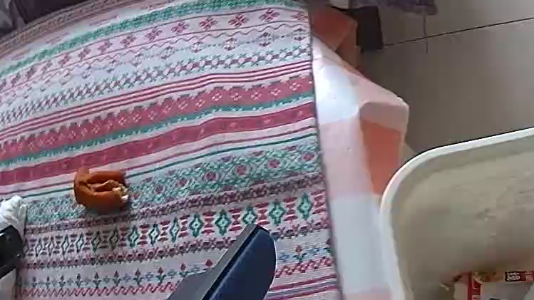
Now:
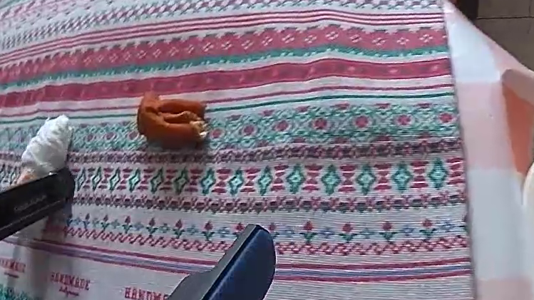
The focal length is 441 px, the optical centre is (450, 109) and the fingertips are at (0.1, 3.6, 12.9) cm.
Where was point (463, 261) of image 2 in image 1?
[329, 278]
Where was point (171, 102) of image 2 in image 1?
[98, 173]
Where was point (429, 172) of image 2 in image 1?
[298, 206]
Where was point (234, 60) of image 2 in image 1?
[144, 130]
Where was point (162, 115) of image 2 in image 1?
[91, 186]
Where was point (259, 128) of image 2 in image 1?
[166, 187]
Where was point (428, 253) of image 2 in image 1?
[301, 274]
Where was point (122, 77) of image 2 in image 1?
[59, 156]
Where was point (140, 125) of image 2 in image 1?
[77, 197]
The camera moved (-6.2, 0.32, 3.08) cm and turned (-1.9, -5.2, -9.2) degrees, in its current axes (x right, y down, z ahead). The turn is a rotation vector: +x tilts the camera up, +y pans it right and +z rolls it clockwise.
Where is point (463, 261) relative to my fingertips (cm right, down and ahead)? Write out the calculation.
Same point in image 1: (329, 278)
Lens distortion: too large to triangulate
Depth by eye: about 19.0 cm
Right of the camera: about 0.6 cm
Down from the camera: about 6.8 cm
From the fingertips = (right, down, depth) - fingertips = (0.6, 6.8, 19.0) - (0.1, 3.6, 12.9) = (0.5, 3.2, 6.1) cm
Between the fingers? no
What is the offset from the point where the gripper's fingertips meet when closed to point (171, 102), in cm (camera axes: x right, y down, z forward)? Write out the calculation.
Same point in image 1: (98, 173)
Lens distortion: too large to triangulate
Depth by eye: about 21.7 cm
Right of the camera: about -16.1 cm
Down from the camera: about -0.4 cm
From the fingertips = (right, down, depth) - fingertips = (-16.1, -0.4, 21.7) - (0.1, 3.6, 12.9) = (-16.2, -4.0, 8.8) cm
Between the fingers? no
